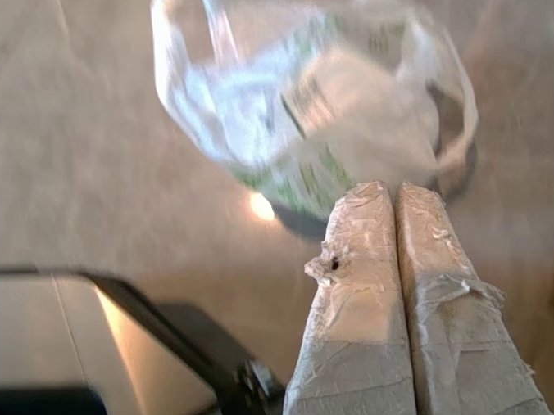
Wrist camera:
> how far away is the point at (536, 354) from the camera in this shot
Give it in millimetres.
Roughly 652mm from the viewpoint.
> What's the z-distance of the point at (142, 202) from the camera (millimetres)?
Its depth is about 733mm.
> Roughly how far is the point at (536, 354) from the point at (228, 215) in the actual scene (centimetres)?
I get 44.6cm.
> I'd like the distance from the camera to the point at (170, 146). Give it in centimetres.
Close to 74.0cm.
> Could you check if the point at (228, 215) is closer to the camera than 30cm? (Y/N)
N
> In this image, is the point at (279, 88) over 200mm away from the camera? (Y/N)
Y
